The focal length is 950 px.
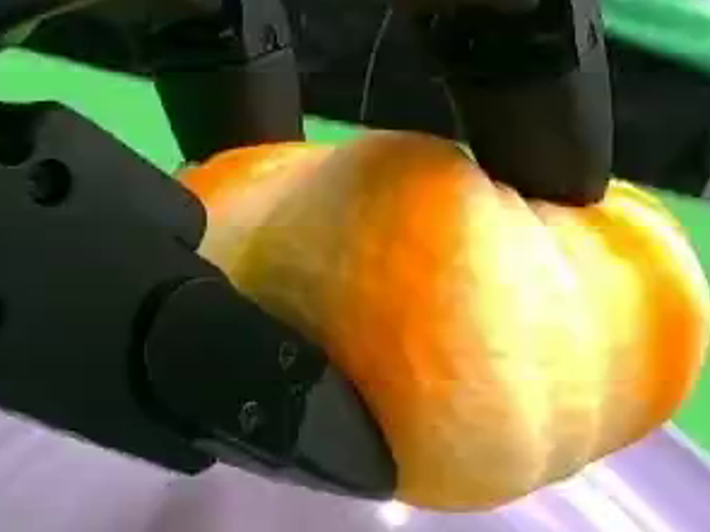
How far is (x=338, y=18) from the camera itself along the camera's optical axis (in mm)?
848

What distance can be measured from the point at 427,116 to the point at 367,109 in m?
0.068

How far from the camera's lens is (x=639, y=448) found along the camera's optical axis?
24.5cm

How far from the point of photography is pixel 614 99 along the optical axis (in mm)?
911

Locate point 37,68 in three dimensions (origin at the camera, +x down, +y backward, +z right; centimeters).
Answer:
(-9.5, -45.6, -15.0)

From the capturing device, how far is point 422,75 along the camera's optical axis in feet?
2.907

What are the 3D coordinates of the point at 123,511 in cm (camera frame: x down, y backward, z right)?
(5.0, -20.6, -4.7)

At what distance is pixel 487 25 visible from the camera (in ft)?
0.420

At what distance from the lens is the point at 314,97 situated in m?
0.878

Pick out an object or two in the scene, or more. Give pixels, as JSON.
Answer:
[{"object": "bread", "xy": [480, 321]}]

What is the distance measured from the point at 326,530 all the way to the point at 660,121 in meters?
0.799

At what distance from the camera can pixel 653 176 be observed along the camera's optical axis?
37.57 inches

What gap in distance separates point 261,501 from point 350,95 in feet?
2.283

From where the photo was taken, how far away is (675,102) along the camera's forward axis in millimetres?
913
